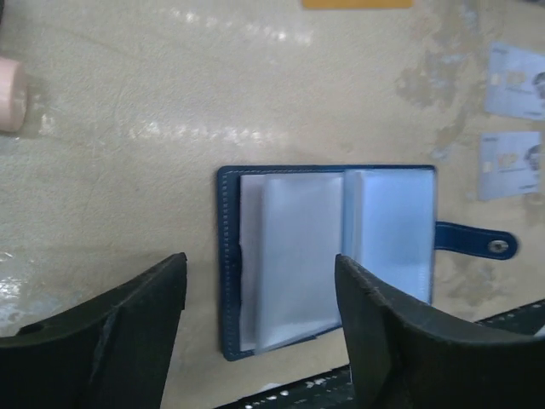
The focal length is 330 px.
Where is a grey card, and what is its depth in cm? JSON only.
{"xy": [509, 153], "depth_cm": 27.6}
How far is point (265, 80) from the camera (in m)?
0.174
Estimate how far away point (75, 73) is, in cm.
13.7
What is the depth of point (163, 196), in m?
0.157
